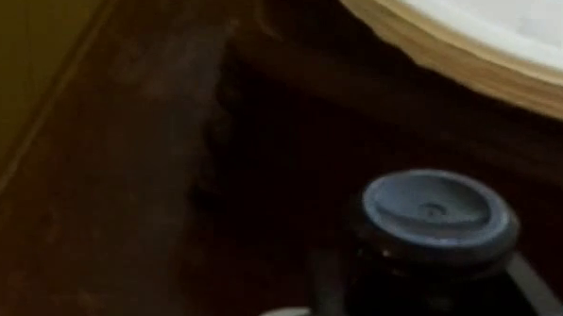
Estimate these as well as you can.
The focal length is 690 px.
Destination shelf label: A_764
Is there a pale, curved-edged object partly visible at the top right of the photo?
Yes, a pale object with a curved edge is partly visible there.
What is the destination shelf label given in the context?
A_764
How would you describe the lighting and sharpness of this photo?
The photo is dimly lit and rather blurry.
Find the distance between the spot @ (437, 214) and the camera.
5.6 inches.
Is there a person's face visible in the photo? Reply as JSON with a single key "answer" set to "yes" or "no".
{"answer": "no"}
